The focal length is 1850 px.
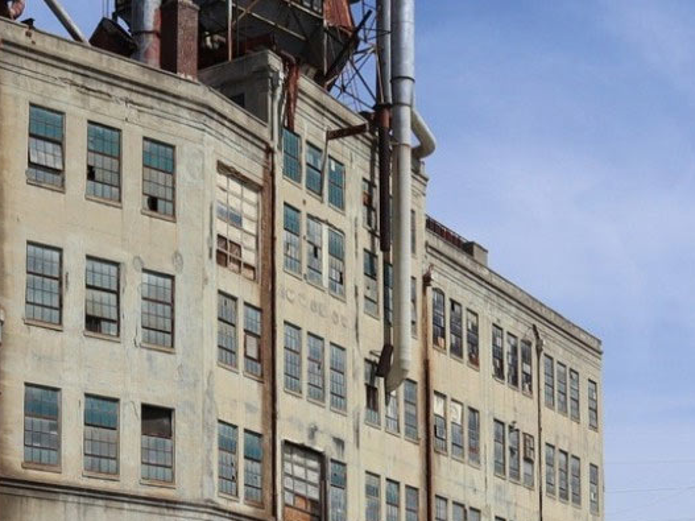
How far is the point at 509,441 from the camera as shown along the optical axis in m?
63.7

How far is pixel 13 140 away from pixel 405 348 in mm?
15445

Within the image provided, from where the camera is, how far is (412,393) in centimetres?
5610

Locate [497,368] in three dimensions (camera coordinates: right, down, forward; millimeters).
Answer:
(5144, 3700, 63136)

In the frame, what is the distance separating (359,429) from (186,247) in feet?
33.0

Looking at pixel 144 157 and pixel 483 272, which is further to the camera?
pixel 483 272

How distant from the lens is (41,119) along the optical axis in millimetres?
42619

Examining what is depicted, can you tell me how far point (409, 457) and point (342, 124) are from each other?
33.7ft

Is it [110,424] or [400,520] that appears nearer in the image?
[110,424]

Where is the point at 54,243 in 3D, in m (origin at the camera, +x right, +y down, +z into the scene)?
(-6.66, -0.39, 42.02)

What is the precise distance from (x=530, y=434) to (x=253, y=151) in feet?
72.4

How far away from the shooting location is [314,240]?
1986 inches

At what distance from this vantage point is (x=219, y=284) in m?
45.4

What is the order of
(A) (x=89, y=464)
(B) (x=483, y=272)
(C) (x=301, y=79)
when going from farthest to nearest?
(B) (x=483, y=272), (C) (x=301, y=79), (A) (x=89, y=464)

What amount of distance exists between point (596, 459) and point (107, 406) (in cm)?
3437

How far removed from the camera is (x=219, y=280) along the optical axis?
45484 millimetres

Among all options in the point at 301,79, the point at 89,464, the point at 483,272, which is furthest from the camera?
the point at 483,272

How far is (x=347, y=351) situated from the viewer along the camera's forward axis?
51567mm

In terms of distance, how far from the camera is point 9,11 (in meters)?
49.7

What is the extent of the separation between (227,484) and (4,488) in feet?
21.7

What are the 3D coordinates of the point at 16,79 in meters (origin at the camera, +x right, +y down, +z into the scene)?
(-7.54, -4.11, 42.29)

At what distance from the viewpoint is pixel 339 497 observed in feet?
165

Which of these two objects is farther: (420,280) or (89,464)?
(420,280)
